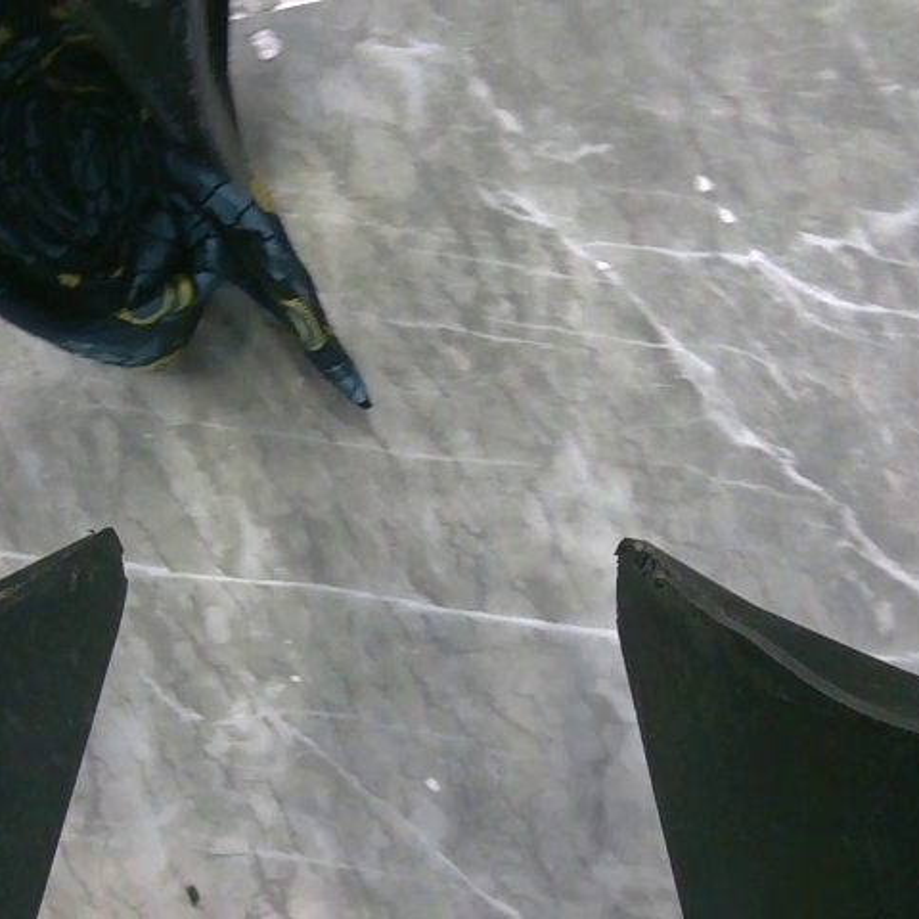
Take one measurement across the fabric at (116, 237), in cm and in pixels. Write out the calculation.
Physical size ~ 4.7 cm
Endpoints: (29, 332), (194, 154)
Apparent size = sqrt((194 - 29)**2 + (332 - 154)**2) = 243 px
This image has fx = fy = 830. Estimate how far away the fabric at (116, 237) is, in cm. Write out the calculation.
Depth = focal length * physical size / apparent size = 830 * 4.7 / 243 = 16.1 cm
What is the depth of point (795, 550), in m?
0.232
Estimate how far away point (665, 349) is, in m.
0.227
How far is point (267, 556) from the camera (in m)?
0.222
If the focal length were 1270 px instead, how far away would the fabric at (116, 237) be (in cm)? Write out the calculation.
Depth = focal length * physical size / apparent size = 1270 * 4.7 / 243 = 24.6 cm
